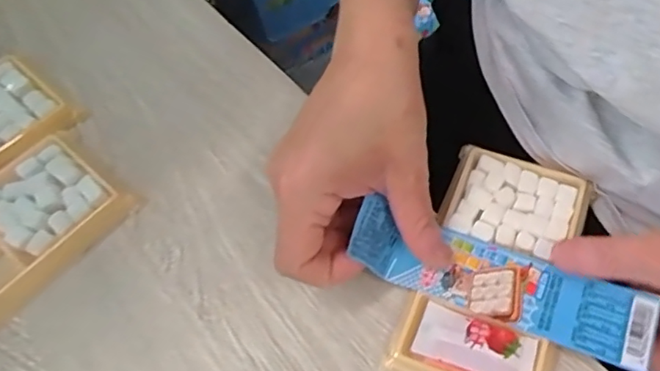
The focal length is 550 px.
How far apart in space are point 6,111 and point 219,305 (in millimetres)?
194

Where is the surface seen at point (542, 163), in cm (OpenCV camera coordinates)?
(12.6, -1.3, 31.0)

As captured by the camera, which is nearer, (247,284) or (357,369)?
(357,369)

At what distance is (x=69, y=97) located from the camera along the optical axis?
391 millimetres

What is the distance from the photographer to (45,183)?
1.156ft

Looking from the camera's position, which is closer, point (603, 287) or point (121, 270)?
point (603, 287)

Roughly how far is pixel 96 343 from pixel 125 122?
5.48 inches

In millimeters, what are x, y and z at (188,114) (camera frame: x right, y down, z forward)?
(-89, -48, 379)

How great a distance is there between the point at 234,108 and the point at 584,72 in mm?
229

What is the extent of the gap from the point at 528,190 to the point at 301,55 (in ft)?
1.611

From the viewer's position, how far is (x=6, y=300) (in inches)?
12.85

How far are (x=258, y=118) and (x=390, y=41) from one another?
12.6 cm

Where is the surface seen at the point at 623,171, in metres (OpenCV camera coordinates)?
(0.151, -0.007, 0.265)

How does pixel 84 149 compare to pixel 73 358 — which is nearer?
pixel 73 358

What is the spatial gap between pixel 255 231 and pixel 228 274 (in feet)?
0.086

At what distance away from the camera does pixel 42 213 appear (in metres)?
0.344

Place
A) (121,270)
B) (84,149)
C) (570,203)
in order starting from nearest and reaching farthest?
(570,203)
(121,270)
(84,149)

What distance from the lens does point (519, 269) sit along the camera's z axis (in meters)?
0.277

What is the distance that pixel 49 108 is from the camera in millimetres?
381

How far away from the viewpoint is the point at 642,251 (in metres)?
0.244

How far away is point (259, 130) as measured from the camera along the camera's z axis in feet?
1.187

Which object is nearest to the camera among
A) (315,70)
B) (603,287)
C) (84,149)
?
(603,287)

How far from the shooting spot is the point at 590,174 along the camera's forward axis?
0.947 ft
